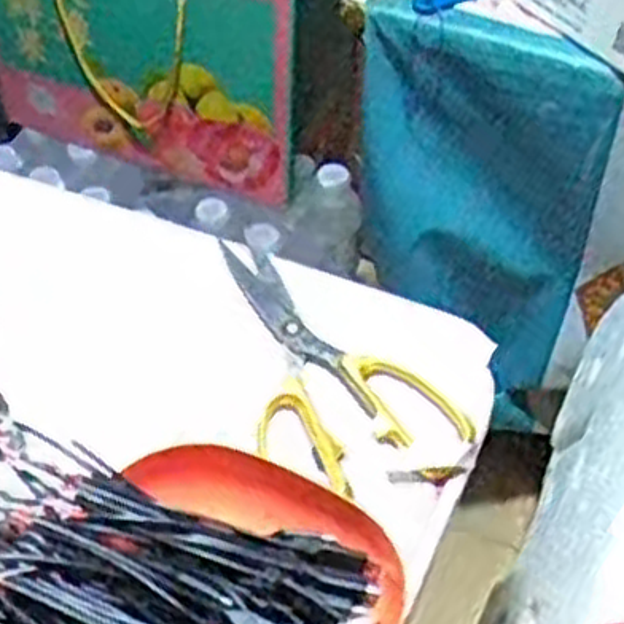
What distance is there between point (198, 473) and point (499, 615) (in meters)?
0.300

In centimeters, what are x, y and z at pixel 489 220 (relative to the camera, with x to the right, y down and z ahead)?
(13.5, -7.0, 82.1)

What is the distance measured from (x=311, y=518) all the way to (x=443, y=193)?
0.410 meters

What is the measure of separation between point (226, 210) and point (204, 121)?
0.289ft

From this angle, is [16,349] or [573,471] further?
[573,471]

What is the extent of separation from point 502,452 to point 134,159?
45.5 cm

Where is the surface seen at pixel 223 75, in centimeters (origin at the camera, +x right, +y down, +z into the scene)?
(-7.7, -20.5, 93.1)

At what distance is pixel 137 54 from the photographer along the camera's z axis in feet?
3.124

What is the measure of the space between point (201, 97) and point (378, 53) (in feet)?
0.828

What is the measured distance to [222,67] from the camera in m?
0.926

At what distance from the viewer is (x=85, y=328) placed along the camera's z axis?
55.8cm

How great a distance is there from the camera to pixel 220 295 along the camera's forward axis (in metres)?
0.571

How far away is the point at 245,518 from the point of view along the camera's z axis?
468 millimetres

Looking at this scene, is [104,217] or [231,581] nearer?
[231,581]

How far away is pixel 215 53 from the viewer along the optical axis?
0.917 m

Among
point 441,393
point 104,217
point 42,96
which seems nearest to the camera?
point 441,393

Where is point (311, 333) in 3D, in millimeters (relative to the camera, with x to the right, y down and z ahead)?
(0, 11, 550)

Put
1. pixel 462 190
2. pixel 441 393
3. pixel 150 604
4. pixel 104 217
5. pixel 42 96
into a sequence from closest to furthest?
pixel 150 604, pixel 441 393, pixel 104 217, pixel 462 190, pixel 42 96

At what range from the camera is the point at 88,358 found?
0.544 m

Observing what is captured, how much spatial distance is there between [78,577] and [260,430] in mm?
127

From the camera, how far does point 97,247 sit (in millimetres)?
597

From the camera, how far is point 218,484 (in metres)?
0.471

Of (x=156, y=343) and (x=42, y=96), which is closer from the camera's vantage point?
(x=156, y=343)
